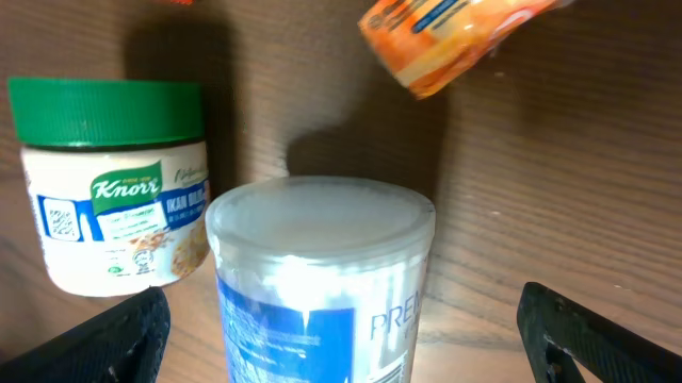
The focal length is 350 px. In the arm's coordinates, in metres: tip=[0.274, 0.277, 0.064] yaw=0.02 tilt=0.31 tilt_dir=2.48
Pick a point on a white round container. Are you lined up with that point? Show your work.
White round container: pixel (321, 238)
Going straight down, the gripper lands at: (337, 316)
Error right in the picture ≈ -0.007 m
Error up in the picture ≈ 0.018 m
Picture right, in the arm's axes = (cos(yaw), sin(yaw)) = (cos(0.02), sin(0.02)) = (1.000, 0.020)
Picture up, in the arm's axes = (-sin(yaw), cos(yaw)) = (-0.020, 1.000)
Move = error right × picture right + error up × picture up = -0.007 × (1.000, 0.020) + 0.018 × (-0.020, 1.000) = (-0.007, 0.018) m
Goal = tip + move = (0.274, 0.277) + (-0.007, 0.018) = (0.267, 0.295) m
Distance to move = √((-0.007)² + 0.018²) = 0.019 m
Lined up (within 0.02 m)? 0.019 < 0.02, so yes
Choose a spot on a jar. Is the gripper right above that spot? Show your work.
Jar: pixel (110, 133)
Going straight down, the gripper lands at: (337, 316)
Error right in the picture ≈ -0.085 m
Error up in the picture ≈ 0.047 m
Picture right, in the arm's axes = (cos(yaw), sin(yaw)) = (cos(0.02), sin(0.02)) = (1.000, 0.020)
Picture up, in the arm's axes = (-sin(yaw), cos(yaw)) = (-0.020, 1.000)
Move = error right × picture right + error up × picture up = -0.085 × (1.000, 0.020) + 0.047 × (-0.020, 1.000) = (-0.086, 0.045) m
Goal = tip + move = (0.274, 0.277) + (-0.086, 0.045) = (0.188, 0.322) m
Distance to move = √((-0.086)² + 0.045²) = 0.097 m
Lined up (within 0.02 m)? 0.097 ≥ 0.02, so no
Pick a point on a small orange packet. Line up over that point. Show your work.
Small orange packet: pixel (429, 36)
Going straight down, the gripper lands at: (337, 316)
Error right in the picture ≈ 0.020 m
Error up in the picture ≈ 0.074 m
Picture right, in the arm's axes = (cos(yaw), sin(yaw)) = (cos(0.02), sin(0.02)) = (1.000, 0.020)
Picture up, in the arm's axes = (-sin(yaw), cos(yaw)) = (-0.020, 1.000)
Move = error right × picture right + error up × picture up = 0.020 × (1.000, 0.020) + 0.074 × (-0.020, 1.000) = (0.019, 0.074) m
Goal = tip + move = (0.274, 0.277) + (0.019, 0.074) = (0.293, 0.351) m
Distance to move = √(0.019² + 0.074²) = 0.076 m
Lined up already (within 0.02 m)? 0.076 ≥ 0.02, so no
